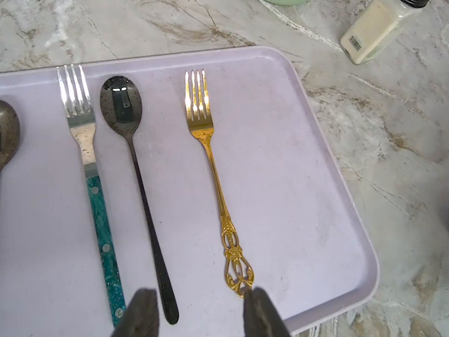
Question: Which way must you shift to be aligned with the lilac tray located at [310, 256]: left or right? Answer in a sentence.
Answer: Relative to my fingers, the lilac tray located at [310, 256] is on my right.

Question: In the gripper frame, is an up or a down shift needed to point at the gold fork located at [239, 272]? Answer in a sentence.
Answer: For pointing at the gold fork located at [239, 272], the required vertical shift in the gripper frame is down.

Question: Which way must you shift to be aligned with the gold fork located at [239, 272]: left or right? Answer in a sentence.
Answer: Relative to my fingers, the gold fork located at [239, 272] is on my right.

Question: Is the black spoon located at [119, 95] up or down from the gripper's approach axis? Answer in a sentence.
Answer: In the tool frame, the vertical direction toward the black spoon located at [119, 95] is down.

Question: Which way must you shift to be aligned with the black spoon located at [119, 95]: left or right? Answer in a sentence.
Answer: Relative to my fingers, the black spoon located at [119, 95] is on my left.

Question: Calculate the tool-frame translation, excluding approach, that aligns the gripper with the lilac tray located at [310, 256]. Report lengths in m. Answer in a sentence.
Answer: To line the gripper up with the lilac tray located at [310, 256] in its own frame, it should move 0.097 m to the right and 0.146 m down.

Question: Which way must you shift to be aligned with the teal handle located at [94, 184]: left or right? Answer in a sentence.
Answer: Relative to my fingers, the teal handle located at [94, 184] is on my left.

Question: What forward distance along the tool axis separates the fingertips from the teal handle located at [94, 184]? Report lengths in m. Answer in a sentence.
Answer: In the gripper's forward direction, the gap from the tips to the teal handle located at [94, 184] measures 0.154 m.

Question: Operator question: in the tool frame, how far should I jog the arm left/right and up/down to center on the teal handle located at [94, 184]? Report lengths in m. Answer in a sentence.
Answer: Aligning the claw with the teal handle located at [94, 184] in gripper coordinates takes 0.096 m to the left and 0.077 m down.

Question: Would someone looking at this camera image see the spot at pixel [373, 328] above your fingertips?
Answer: No.

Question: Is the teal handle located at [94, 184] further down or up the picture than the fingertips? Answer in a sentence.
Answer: In the picture, the teal handle located at [94, 184] appears further up.

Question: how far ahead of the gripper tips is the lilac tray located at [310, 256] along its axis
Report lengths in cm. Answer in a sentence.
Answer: The axial distance from the jaws to the lilac tray located at [310, 256] is 14.3 cm.

